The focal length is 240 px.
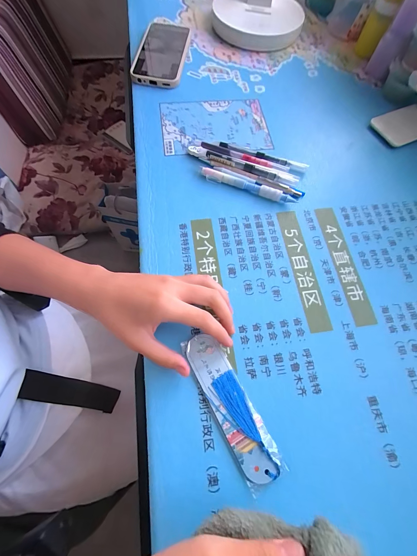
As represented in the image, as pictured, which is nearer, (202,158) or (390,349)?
(390,349)

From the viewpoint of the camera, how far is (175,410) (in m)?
0.232

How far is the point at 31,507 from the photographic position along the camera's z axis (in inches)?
12.55

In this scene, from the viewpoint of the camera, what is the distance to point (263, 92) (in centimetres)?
41.8

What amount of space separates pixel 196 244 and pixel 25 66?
51.59 inches

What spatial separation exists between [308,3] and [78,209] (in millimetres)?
1003

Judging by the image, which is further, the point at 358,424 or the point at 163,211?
the point at 163,211

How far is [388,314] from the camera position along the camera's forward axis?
0.275m

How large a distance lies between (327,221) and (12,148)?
4.890ft

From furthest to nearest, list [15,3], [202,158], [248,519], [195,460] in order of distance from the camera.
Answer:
[15,3] > [202,158] > [195,460] > [248,519]

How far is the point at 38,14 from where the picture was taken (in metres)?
1.119

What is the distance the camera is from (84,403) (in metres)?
0.327

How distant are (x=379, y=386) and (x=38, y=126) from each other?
1.483 meters

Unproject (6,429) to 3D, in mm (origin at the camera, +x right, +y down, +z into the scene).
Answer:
(-233, 175, 279)

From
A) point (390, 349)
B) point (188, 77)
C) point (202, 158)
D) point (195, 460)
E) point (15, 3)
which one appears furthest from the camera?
point (15, 3)

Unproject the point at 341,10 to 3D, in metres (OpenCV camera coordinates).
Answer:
(0.249, -0.502, 0.452)

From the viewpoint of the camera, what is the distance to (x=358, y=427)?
0.230 metres

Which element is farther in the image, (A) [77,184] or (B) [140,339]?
(A) [77,184]

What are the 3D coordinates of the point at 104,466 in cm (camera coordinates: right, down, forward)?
(-15.7, 28.5, 36.6)

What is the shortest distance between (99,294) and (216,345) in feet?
0.409

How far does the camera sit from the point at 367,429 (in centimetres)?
23.0

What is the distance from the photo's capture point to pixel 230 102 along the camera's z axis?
389 millimetres

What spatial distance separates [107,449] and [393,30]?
31.91 inches
